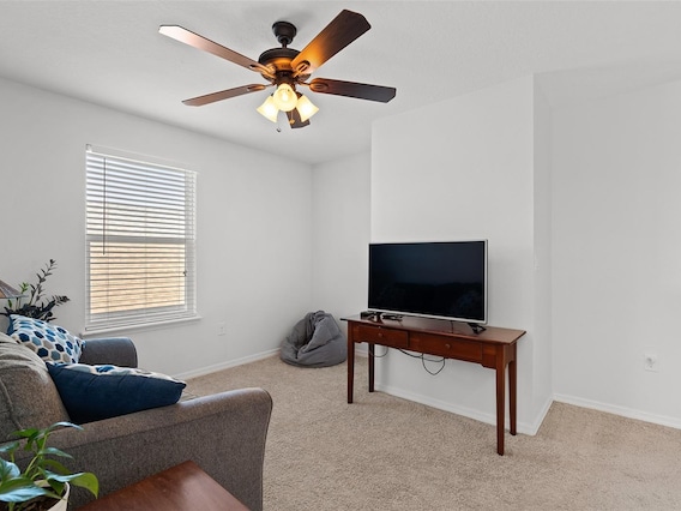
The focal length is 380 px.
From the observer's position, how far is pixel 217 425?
4.47 ft

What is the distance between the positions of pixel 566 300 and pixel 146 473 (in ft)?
10.0

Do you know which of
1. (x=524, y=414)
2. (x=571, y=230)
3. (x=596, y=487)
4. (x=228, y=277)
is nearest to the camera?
(x=596, y=487)

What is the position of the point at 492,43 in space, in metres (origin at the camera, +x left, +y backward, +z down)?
(-0.89, -2.16, -1.23)

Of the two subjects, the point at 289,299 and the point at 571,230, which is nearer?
the point at 571,230

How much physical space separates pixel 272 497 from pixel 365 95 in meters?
2.15

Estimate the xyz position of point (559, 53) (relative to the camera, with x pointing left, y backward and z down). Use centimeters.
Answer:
(-133, -224, -123)

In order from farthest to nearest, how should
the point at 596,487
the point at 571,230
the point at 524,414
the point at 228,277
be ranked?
1. the point at 228,277
2. the point at 571,230
3. the point at 524,414
4. the point at 596,487

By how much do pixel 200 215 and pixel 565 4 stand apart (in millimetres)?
3365

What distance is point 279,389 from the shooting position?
340cm

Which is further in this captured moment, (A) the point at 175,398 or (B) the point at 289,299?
(B) the point at 289,299

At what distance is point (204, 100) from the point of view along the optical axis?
2.29 m

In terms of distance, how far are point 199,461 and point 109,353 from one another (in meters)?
1.56

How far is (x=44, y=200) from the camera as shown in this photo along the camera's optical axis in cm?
293

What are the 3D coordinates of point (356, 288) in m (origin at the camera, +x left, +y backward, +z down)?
(-0.20, -4.53, 0.40)

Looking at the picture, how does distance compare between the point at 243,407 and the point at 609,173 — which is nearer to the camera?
the point at 243,407

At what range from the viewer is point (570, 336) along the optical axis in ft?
9.81

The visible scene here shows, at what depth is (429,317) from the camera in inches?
107

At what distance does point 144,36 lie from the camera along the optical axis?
2178 mm

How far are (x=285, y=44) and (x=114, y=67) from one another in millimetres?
1281

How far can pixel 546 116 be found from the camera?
9.60 feet

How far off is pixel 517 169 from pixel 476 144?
375 millimetres

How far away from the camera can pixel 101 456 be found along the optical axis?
115cm
